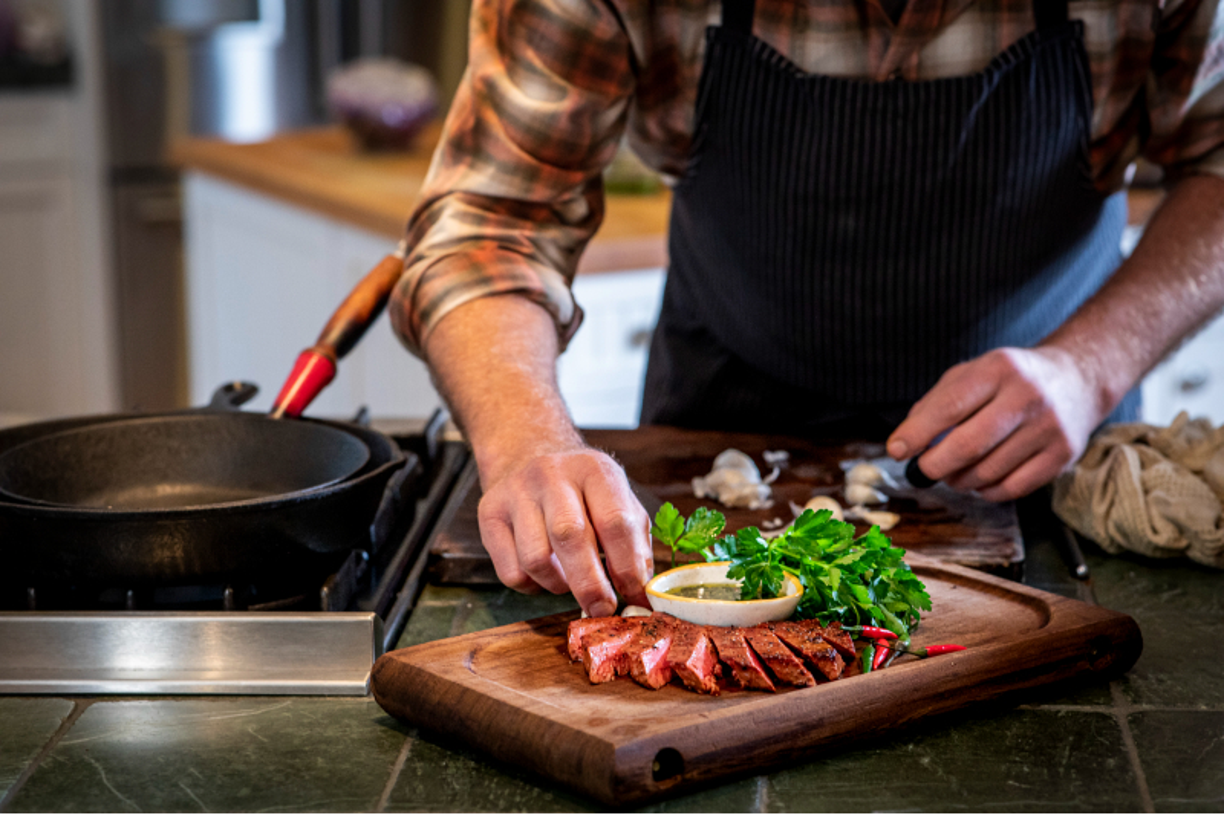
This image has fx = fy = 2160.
- What depth does the camera see the red chili pepper @ 931,650 at?
- ~1.33 metres
- what depth is the steak slice @ 778,658 at
- ~1.28 metres
- Distance of the parsley bunch from the lens?
- ~1.33 metres
- Compute the depth of the small white bowl in camera coordinates.
- ~1.33 metres
- Depth of point 934,464 from the viewer?
- ~1.61 metres
- So how far is point 491,378 from the steak slice @ 778,658?
- ~0.38 metres
- Is point 491,378 located more distant from the camera compared to point 643,699? True or false?
- true
